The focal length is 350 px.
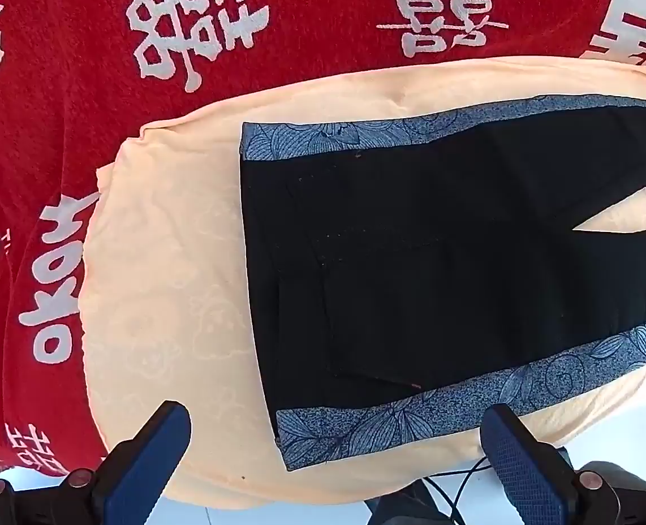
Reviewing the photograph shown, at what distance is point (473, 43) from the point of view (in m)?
0.392

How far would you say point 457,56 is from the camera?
41.1 cm

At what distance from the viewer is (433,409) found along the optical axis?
0.287 meters

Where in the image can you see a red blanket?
[64, 48]

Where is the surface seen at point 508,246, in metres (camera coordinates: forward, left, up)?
(0.334, -0.197, 0.022)

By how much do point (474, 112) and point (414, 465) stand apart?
0.442 m

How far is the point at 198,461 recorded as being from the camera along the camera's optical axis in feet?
1.104

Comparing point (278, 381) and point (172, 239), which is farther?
point (172, 239)

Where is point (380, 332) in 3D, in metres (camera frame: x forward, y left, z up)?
(0.322, -0.055, -0.066)

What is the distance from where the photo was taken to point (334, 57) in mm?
435

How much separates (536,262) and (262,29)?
43.2 cm

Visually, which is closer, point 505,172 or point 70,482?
point 70,482

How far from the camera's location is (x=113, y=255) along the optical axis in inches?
16.74

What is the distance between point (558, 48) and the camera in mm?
387

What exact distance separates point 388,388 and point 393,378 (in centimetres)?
1.1

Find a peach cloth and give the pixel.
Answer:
(172, 280)

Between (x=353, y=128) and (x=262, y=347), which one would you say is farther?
(x=353, y=128)

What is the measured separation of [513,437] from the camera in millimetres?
80

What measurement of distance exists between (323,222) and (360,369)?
0.158 m
